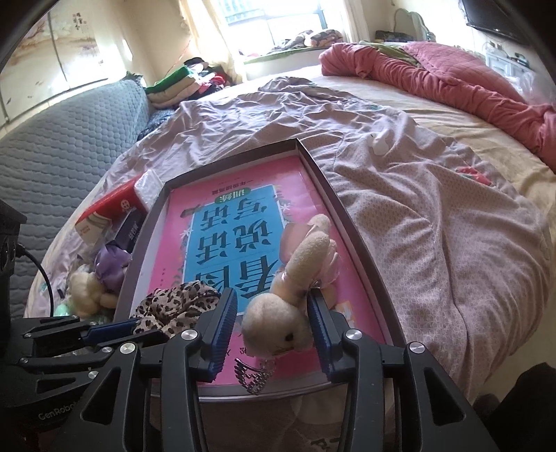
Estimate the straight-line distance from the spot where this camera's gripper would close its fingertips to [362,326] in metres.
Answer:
0.066

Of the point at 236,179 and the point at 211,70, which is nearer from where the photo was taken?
the point at 236,179

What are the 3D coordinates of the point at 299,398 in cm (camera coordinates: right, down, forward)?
(1.8, 11.2, 11.9)

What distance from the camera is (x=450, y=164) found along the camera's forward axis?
212 millimetres

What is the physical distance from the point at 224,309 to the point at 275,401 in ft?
0.286

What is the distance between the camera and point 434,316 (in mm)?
117

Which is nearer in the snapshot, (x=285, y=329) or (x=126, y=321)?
(x=285, y=329)

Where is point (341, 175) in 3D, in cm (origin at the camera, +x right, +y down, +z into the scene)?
(8.2, -7.7, 24.7)

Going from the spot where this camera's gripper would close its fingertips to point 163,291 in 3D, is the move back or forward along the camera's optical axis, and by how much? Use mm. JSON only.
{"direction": "forward", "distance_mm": 40}

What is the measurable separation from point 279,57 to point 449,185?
2979 millimetres

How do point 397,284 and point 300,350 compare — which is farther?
point 397,284

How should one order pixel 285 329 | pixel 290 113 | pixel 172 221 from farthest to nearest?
pixel 290 113 → pixel 172 221 → pixel 285 329

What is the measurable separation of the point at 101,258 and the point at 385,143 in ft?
1.308

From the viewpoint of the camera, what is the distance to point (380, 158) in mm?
254

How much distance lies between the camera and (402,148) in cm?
24.7

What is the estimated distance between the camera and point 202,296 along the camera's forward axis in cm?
15.4

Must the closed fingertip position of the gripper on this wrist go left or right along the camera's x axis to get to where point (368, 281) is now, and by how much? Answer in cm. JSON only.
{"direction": "right", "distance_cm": 6.8}

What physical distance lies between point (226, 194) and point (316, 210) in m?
0.131

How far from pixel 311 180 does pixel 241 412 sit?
0.255 metres

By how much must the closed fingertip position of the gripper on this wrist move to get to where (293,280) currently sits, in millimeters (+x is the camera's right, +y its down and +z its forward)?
(9, -13, -12)

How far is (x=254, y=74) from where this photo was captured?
7.214 ft

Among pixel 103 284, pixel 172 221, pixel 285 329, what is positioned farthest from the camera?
pixel 172 221

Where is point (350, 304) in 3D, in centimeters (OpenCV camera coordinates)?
(5.7, 4.9, 14.7)

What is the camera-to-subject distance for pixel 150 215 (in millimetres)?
259

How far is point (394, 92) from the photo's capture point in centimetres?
51.8

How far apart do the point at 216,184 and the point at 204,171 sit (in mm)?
33

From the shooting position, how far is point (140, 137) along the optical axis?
111.8cm
